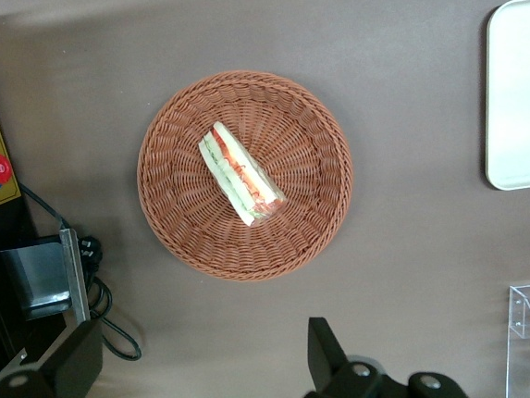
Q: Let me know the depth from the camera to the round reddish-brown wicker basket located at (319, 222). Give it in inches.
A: 20.3 inches
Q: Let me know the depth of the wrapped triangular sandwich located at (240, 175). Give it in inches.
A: 18.2 inches
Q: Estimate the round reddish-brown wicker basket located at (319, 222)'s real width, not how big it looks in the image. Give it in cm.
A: 29.2 centimetres
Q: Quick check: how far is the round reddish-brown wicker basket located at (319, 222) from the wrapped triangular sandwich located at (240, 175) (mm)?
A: 140 millimetres
